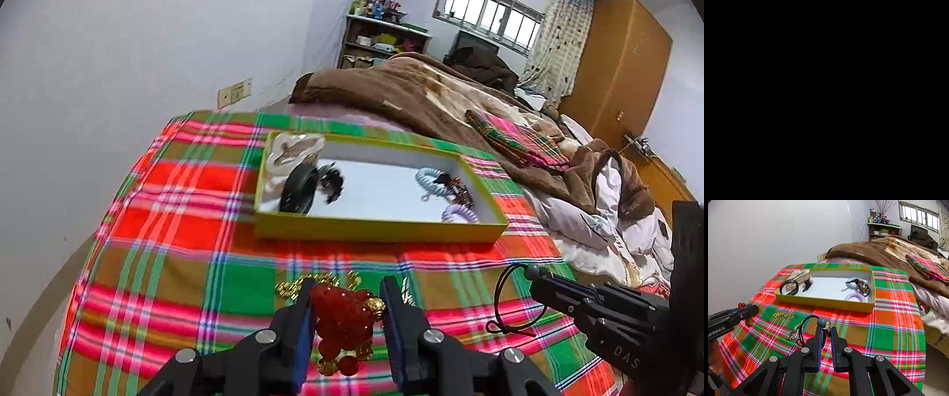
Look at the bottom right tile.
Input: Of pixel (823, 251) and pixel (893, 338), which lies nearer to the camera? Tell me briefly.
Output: That would be pixel (893, 338).
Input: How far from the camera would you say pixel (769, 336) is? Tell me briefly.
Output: About 0.207 metres.
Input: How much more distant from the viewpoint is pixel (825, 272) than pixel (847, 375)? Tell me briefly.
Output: Around 0.226 metres deeper.
